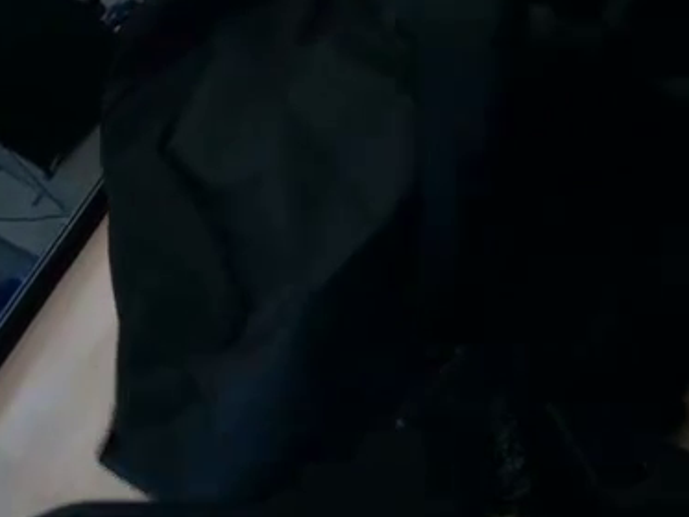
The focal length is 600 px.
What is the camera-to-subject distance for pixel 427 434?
7.0cm

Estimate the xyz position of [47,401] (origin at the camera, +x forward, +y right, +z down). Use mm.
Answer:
(503, -231, 113)

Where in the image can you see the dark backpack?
[278, 207]

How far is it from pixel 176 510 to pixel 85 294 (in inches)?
22.53

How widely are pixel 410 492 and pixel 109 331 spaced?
0.49 metres

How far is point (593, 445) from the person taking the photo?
0.207 ft

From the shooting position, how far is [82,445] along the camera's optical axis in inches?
17.39

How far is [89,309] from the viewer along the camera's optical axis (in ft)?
1.79

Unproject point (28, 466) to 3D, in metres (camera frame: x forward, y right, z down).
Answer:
(0.468, -0.228, 0.152)

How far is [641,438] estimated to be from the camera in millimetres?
65

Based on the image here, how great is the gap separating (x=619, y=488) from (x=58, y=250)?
64.0 centimetres

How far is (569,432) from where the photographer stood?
0.07 metres

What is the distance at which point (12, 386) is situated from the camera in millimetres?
551

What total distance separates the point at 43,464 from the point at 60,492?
40mm

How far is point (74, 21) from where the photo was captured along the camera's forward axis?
3.32 m
